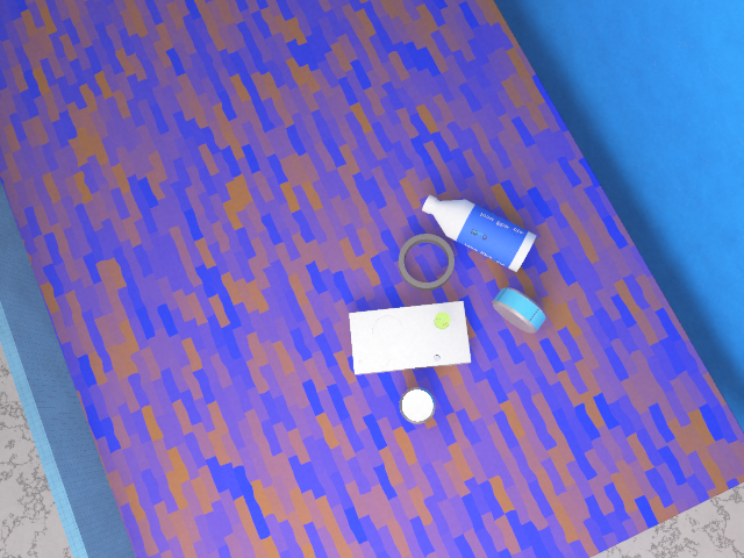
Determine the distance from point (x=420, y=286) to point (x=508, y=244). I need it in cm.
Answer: roughly 16.1 centimetres
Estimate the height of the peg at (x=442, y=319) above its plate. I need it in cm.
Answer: roughly 2.2 centimetres
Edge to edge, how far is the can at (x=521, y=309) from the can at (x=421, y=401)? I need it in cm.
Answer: roughly 17.9 centimetres
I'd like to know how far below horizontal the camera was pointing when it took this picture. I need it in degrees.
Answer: roughly 78 deg
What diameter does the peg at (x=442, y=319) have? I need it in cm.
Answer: roughly 2.6 centimetres
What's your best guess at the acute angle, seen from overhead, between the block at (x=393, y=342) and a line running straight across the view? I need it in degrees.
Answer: roughly 6 deg
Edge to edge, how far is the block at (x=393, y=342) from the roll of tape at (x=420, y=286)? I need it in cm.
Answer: roughly 2.9 centimetres
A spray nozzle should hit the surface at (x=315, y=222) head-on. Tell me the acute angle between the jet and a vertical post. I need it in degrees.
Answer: roughly 0 deg
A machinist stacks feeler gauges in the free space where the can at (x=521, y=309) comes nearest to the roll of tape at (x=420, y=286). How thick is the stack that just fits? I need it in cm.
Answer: roughly 8.3 centimetres
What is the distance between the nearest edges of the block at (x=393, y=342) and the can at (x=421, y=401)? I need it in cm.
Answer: roughly 3.4 centimetres
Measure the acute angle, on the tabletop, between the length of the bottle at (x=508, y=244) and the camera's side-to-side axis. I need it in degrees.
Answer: roughly 29 deg
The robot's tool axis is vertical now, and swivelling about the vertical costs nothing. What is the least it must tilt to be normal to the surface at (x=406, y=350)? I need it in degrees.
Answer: roughly 0 deg
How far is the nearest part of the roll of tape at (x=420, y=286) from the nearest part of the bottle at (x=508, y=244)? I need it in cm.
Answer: roughly 0.8 centimetres
